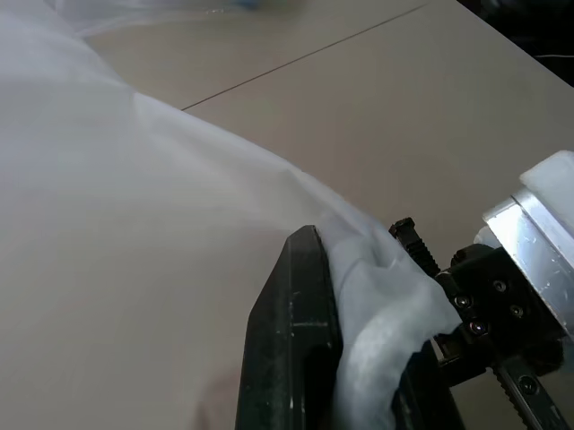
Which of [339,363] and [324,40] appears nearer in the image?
[339,363]

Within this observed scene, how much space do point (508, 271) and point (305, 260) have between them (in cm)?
6.9

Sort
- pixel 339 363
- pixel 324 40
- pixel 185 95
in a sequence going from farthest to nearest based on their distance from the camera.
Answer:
pixel 324 40 → pixel 185 95 → pixel 339 363

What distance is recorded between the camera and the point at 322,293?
6.3 cm

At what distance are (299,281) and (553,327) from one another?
0.082m

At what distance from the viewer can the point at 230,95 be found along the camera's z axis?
276 millimetres

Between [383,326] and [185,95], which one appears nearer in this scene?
[383,326]

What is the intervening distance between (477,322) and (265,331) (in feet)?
0.265

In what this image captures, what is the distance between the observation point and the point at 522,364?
0.355 ft

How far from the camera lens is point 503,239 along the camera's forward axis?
9.7 centimetres

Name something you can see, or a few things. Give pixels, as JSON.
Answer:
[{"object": "white fabric", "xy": [135, 225]}]

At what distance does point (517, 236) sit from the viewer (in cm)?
9.5

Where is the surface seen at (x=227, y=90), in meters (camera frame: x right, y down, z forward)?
(-0.048, -0.100, 0.279)

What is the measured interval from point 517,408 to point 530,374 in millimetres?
12

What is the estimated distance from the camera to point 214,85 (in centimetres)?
27.7

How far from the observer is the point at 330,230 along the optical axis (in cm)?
8.7

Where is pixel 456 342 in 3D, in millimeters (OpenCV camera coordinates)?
(54, 41, 114)

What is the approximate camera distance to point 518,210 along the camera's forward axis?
3.74 inches
